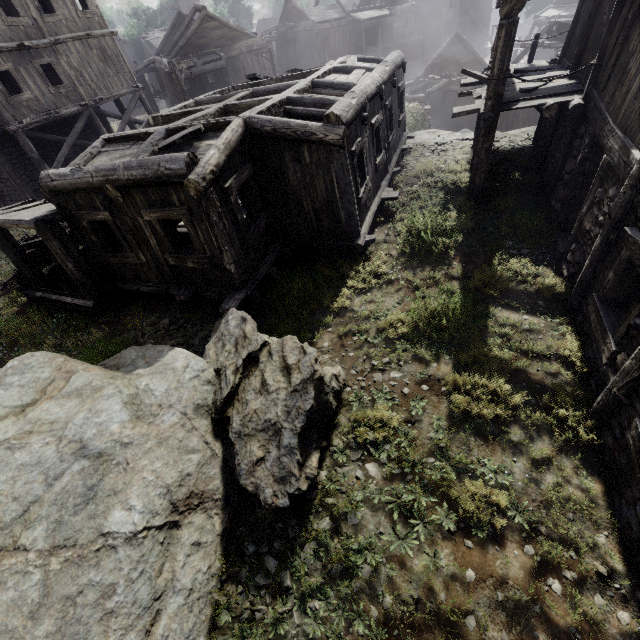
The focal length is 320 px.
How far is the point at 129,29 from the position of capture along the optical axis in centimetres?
5034

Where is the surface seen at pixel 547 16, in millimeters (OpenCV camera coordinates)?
(24994, -33344, 35156)

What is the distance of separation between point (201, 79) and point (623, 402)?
36627mm

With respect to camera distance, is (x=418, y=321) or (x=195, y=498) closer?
(x=195, y=498)

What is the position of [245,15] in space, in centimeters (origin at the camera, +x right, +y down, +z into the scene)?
(-1749, -7149, 7512)

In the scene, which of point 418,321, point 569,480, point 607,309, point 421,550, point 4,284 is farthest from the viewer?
point 4,284

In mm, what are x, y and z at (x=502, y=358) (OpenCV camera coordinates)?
(3217, 679, 5641)

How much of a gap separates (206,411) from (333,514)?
2.44 m

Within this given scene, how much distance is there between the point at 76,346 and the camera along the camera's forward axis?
820 centimetres

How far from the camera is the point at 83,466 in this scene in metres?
4.06

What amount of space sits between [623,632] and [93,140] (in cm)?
2963

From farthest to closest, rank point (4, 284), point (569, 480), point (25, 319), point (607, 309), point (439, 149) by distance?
point (439, 149) → point (4, 284) → point (25, 319) → point (607, 309) → point (569, 480)

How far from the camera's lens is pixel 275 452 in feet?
14.3

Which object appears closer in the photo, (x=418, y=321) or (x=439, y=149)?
(x=418, y=321)

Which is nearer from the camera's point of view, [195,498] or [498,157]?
[195,498]

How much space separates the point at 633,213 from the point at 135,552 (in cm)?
807

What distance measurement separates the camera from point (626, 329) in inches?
171

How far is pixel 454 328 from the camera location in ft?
20.3

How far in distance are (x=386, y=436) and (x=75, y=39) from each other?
26209 millimetres

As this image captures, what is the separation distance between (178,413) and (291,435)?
71.3 inches

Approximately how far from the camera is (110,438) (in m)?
4.32

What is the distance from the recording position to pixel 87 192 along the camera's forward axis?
7.44 m

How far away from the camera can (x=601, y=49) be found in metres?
7.06
